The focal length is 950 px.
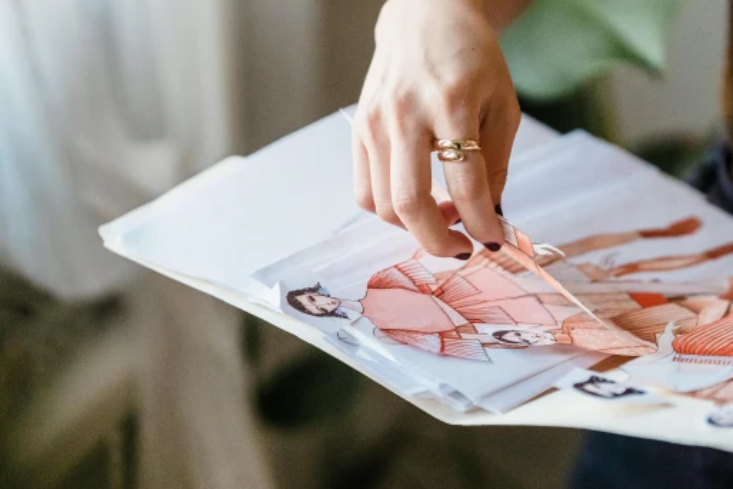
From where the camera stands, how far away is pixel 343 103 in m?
1.19

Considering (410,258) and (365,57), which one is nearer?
(410,258)

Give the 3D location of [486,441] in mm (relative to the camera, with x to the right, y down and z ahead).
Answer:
(180, 295, 1445)

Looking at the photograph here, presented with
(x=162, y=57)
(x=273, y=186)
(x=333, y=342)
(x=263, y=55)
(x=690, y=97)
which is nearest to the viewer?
(x=333, y=342)

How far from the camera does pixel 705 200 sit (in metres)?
0.61

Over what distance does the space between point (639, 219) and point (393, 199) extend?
203mm

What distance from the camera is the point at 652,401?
1.35ft

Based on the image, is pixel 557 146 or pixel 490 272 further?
pixel 557 146

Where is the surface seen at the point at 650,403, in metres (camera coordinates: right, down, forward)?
(0.12, 0.07, 0.41)

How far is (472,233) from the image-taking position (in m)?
0.46

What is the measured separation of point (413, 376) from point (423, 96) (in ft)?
0.42

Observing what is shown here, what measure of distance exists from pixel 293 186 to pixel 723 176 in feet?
1.03

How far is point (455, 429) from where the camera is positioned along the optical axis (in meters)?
1.28

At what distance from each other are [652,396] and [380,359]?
4.8 inches

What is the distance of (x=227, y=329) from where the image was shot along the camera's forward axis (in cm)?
95

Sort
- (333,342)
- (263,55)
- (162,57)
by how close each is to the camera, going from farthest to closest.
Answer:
1. (263,55)
2. (162,57)
3. (333,342)

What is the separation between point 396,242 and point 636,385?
0.48 feet

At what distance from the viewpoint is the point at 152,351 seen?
2.80 ft

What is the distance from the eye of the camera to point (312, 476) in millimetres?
1225

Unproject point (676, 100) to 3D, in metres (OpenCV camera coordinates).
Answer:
(0.45, -0.21, 1.40)

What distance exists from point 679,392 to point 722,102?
1.03 ft

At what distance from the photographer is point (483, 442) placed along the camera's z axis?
1.44 metres

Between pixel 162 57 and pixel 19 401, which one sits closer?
pixel 19 401
